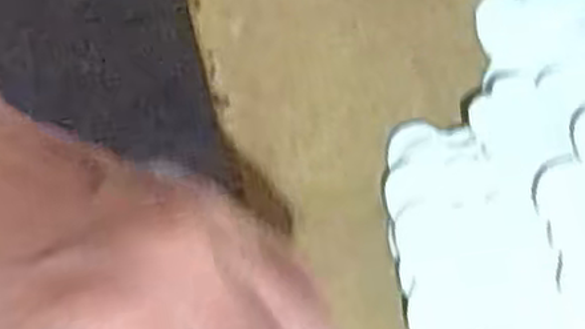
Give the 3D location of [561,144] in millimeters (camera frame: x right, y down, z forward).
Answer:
(82, -6, 281)

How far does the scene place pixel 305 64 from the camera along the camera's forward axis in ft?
0.960

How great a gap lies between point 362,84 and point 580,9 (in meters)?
0.074

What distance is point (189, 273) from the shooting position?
0.184m

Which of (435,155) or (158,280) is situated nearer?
(158,280)

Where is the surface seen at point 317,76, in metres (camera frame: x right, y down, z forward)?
(0.008, -0.027, 0.292)

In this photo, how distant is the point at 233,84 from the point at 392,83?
0.164ft

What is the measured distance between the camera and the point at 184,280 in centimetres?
18.3

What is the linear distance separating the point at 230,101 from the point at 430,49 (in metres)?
0.065

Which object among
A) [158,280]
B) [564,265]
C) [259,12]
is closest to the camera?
[158,280]

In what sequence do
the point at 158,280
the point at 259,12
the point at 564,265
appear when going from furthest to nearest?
the point at 259,12, the point at 564,265, the point at 158,280

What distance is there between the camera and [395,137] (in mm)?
284

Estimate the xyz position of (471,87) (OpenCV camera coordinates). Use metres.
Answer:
(0.056, -0.024, 0.289)

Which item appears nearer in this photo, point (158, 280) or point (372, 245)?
point (158, 280)

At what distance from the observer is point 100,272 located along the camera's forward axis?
17.5 cm

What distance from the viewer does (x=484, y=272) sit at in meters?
0.270

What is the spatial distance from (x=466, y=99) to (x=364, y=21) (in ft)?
0.134

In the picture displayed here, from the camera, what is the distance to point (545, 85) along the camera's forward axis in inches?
11.35

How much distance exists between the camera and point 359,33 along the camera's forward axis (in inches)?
11.66

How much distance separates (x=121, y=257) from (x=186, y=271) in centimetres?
1.4

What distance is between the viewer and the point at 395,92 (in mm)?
290

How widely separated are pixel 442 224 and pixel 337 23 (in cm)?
7.3

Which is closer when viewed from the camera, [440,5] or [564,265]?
[564,265]
